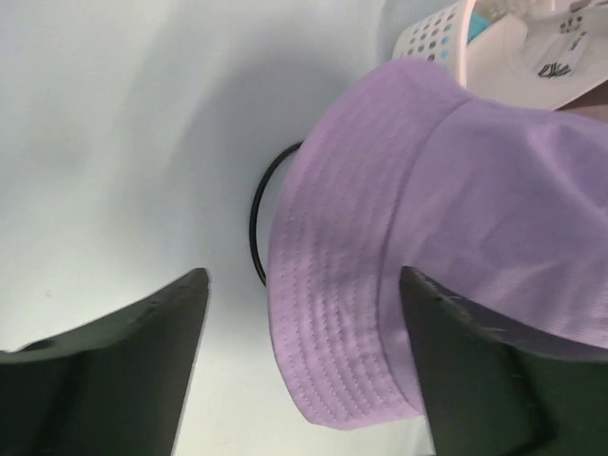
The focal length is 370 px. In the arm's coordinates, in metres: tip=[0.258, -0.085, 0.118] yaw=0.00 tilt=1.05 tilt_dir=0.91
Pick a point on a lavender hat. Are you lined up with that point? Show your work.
Lavender hat: at (442, 180)
Going straight down, the gripper lands at: (275, 268)
Gap right in the image ≈ 0.047 m
Gap up in the image ≈ 0.038 m
Image right, in the arm's axes = (cos(yaw), sin(yaw)) = (cos(0.00), sin(0.00)) = (1.000, 0.000)
Image up, in the arm's axes = (-sin(yaw), cos(yaw)) = (0.000, 1.000)
Move = gap right × image right + gap up × image up = 0.047 × (1.000, 0.000) + 0.038 × (0.000, 1.000) = (0.047, 0.038) m
New position = tip + move = (0.258, -0.085) + (0.047, 0.038) = (0.305, -0.047) m
Length of the move = √(0.047² + 0.038²) = 0.060 m
Lined up (within 0.02 m)? 0.060 ≥ 0.02, so no
